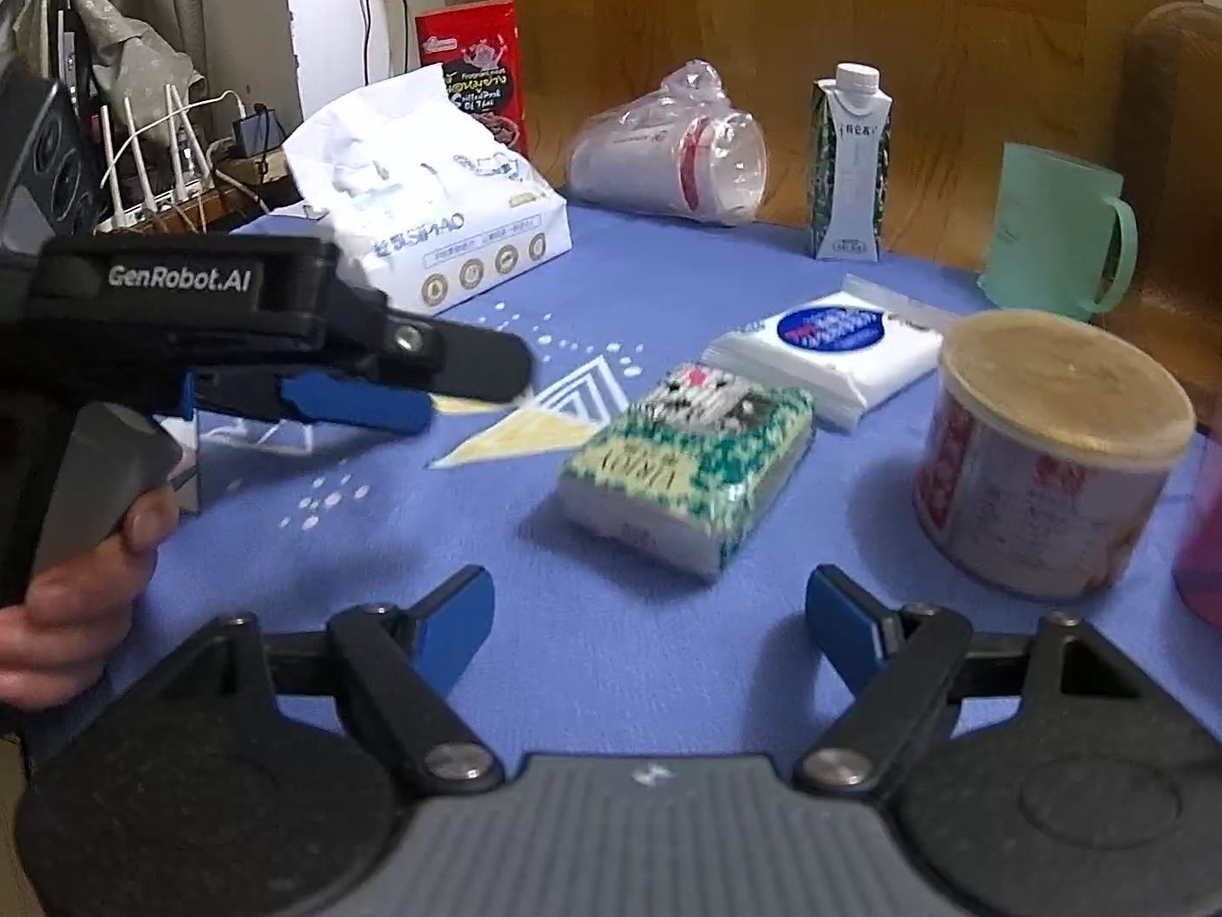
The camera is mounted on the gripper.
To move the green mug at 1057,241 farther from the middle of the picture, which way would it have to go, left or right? right
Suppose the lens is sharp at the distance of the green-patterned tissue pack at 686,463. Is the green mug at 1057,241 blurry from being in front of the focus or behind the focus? behind the focus
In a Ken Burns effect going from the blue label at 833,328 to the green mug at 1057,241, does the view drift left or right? right
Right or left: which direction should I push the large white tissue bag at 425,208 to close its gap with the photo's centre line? right
